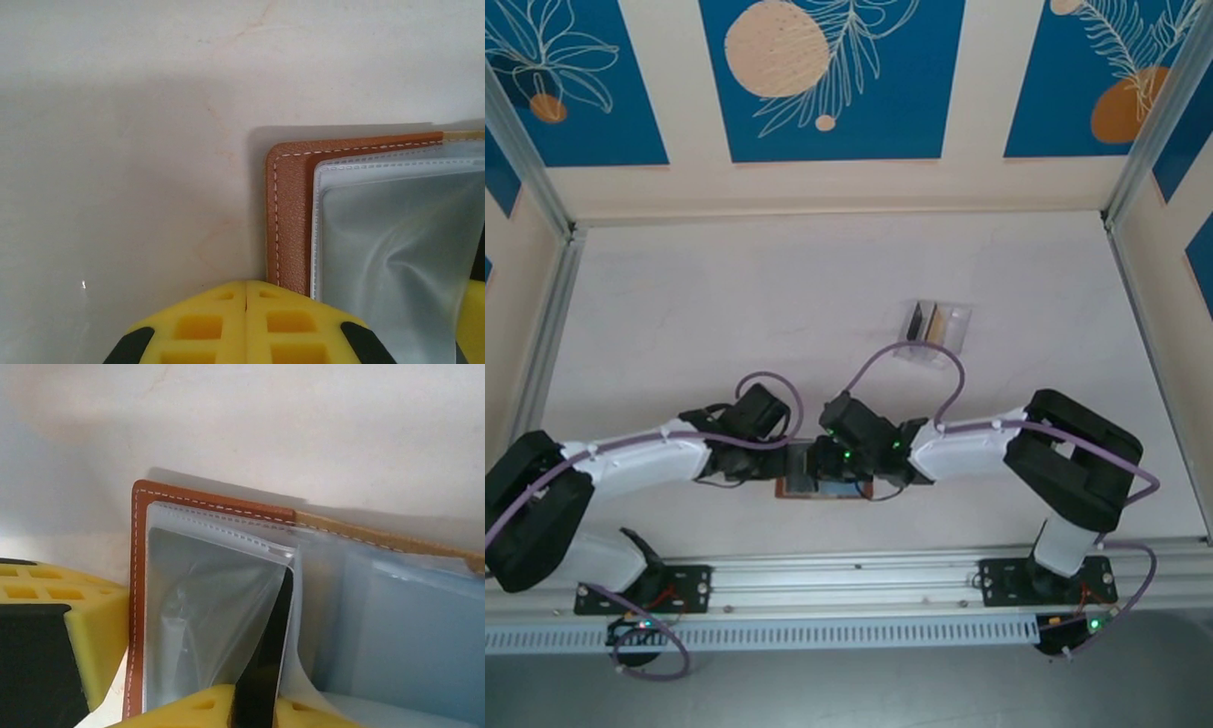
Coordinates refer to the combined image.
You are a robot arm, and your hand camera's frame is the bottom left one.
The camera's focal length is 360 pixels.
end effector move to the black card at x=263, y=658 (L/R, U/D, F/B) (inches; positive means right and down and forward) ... 0.1, -0.7, -0.1
